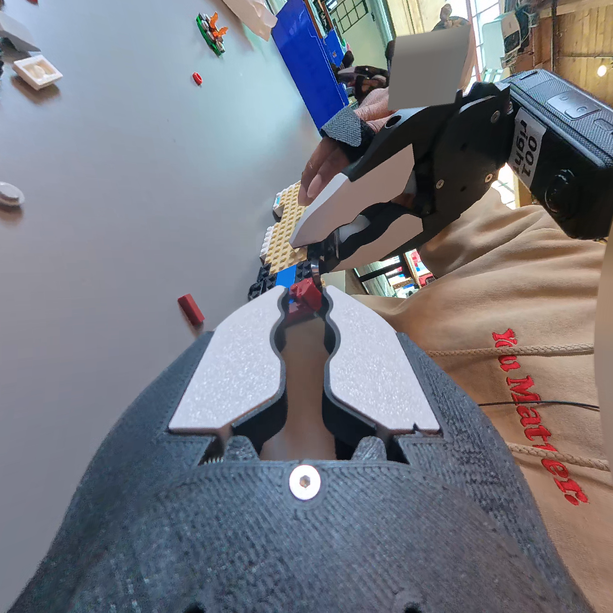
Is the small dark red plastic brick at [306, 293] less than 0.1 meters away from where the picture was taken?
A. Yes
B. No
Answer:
B. No
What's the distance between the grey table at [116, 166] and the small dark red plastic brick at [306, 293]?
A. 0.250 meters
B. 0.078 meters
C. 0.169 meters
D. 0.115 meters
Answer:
D. 0.115 meters
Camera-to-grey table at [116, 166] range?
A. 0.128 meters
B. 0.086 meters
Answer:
A. 0.128 meters
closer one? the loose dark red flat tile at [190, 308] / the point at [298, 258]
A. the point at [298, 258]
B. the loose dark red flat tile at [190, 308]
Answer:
B. the loose dark red flat tile at [190, 308]
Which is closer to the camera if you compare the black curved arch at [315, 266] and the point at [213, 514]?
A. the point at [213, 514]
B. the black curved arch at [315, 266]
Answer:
A. the point at [213, 514]
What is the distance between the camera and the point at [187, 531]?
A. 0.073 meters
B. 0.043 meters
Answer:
B. 0.043 meters
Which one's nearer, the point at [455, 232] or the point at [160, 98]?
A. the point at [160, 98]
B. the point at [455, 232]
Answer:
A. the point at [160, 98]
